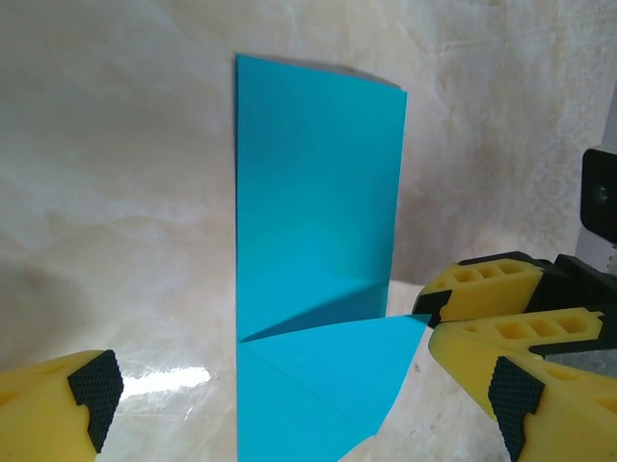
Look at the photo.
<question>So how far away from us is the paper located at column 304, row 395 in this picture?</question>
<answer>About 177 millimeters.</answer>
<question>Report the depth value at the long narrow strip located at column 318, row 183.</question>
<answer>About 159 millimeters.</answer>
<question>how far between the surface at column 610, row 336 and the long narrow strip located at column 318, row 183</question>
<answer>About 126 millimeters.</answer>
<question>Using depth, how far is the paper located at column 304, row 395 from the surface at column 194, row 251?</question>
<answer>About 95 millimeters.</answer>
<question>What's the length of the vector from the surface at column 222, row 414 to the surface at column 323, row 221?</question>
<answer>About 87 millimeters.</answer>
